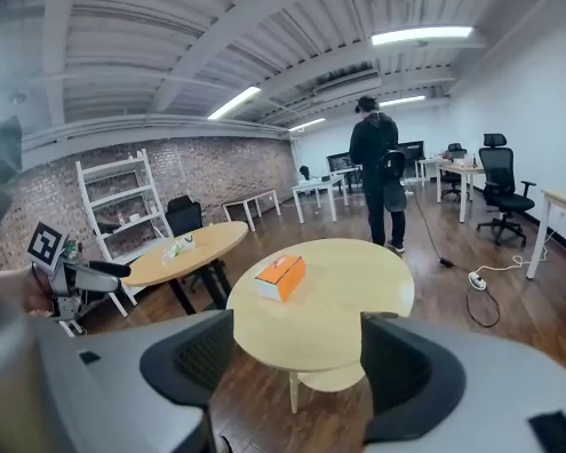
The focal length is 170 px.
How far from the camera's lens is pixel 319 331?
1.103 ft

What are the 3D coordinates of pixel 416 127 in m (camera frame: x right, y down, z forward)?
(3.959, -3.014, 3.883)

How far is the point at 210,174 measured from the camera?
379.1cm

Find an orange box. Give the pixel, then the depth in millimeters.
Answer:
[281,277], 464 millimeters

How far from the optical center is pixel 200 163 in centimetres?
355.8

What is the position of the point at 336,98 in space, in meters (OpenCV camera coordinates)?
(1.375, -3.408, 3.833)

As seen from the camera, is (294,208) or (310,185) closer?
(310,185)

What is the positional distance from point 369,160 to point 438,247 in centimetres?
124.2

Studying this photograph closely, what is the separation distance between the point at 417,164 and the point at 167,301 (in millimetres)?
6918

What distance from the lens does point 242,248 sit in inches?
116.59

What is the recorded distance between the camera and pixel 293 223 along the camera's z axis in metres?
3.596

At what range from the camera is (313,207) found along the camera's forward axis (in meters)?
4.424

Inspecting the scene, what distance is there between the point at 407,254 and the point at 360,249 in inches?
55.97

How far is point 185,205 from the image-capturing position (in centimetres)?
221.6

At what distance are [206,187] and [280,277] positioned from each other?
3794 millimetres

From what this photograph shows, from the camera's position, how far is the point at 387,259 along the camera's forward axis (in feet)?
1.639

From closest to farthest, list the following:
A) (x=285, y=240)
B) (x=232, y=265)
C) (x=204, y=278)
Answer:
(x=204, y=278) → (x=232, y=265) → (x=285, y=240)
